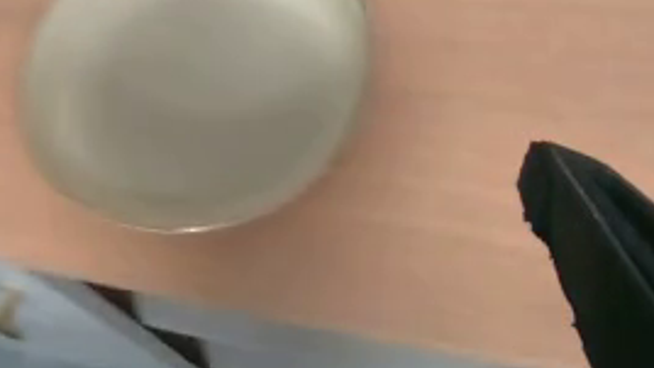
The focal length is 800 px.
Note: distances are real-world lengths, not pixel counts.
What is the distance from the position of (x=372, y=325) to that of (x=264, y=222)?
0.055 meters

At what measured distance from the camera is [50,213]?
1.022 feet

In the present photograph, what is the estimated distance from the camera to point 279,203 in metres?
0.300

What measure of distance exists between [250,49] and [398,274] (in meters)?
0.114

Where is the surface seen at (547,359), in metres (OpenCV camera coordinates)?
(0.071, 0.058, 0.284)

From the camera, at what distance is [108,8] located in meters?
0.351

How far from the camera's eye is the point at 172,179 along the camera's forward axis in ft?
1.036

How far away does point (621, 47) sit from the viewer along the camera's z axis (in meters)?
0.330

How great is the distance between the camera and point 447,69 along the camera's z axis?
0.330 metres

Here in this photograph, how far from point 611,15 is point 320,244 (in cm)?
14.5

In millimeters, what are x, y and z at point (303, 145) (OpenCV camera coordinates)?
(-10, -15, 319)

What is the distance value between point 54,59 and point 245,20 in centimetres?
8.6

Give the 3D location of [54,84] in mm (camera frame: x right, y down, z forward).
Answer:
(-119, -44, 336)

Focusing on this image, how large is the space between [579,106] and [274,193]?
0.386 feet

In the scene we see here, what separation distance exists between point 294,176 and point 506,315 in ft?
0.291

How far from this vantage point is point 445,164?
0.313 metres

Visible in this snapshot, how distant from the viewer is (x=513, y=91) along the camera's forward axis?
325mm

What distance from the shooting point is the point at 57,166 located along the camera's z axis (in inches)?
12.25
